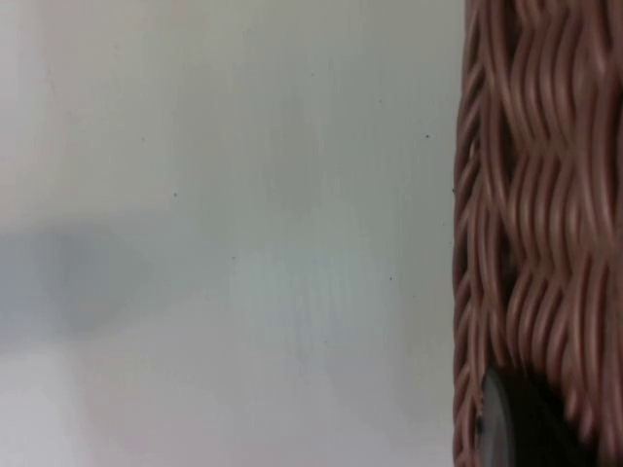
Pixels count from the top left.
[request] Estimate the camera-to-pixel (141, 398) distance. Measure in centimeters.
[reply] About 21.9 cm.
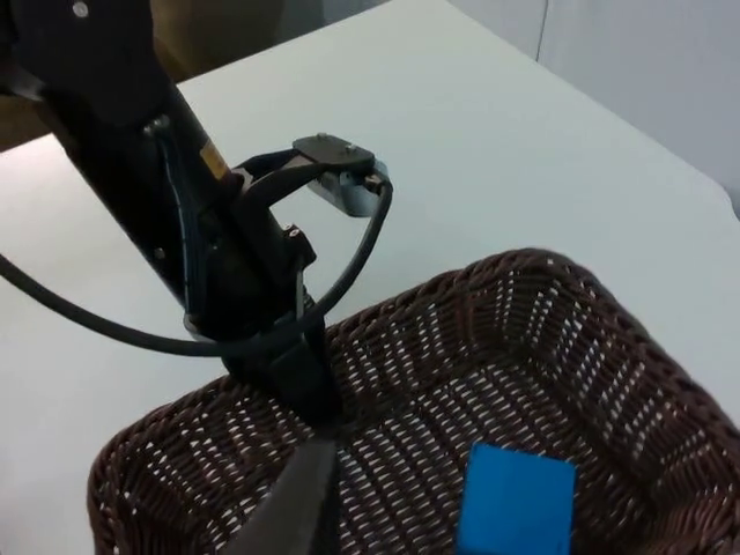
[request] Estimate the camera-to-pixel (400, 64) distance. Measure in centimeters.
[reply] About 84.2 cm.
